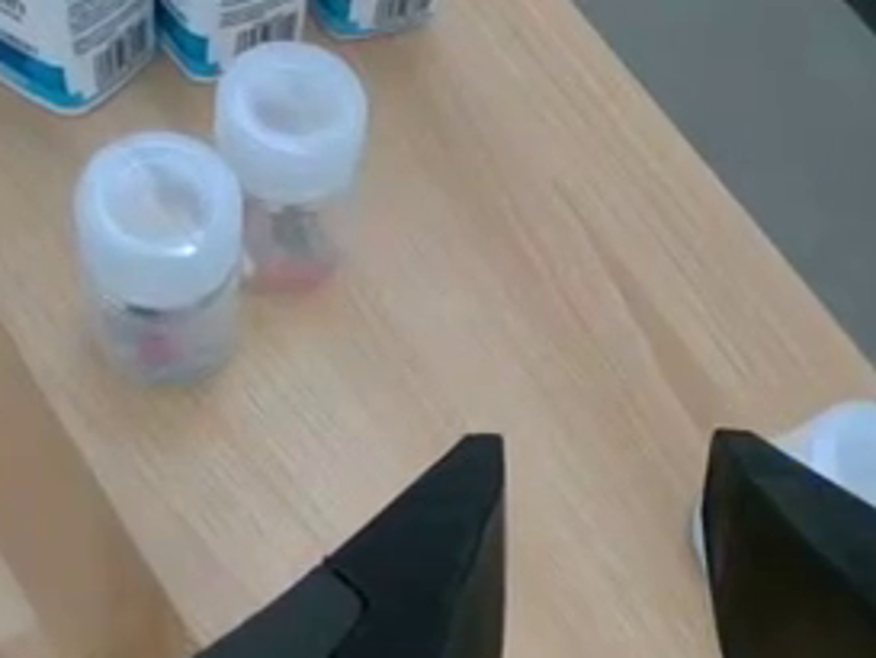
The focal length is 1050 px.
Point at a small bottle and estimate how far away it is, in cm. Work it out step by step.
Pixel: (287, 104)
Edge pixels: (235, 166), (357, 166)
Size in pixels = 357 − 235 = 122 px
Real size ≈ 2.6 cm
Distance = focal length × real size / size in pixels = 1050 × 2.6 / 122 = 22.4 cm
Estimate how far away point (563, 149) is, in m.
0.310
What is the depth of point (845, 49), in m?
1.863
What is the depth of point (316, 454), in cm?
24.9
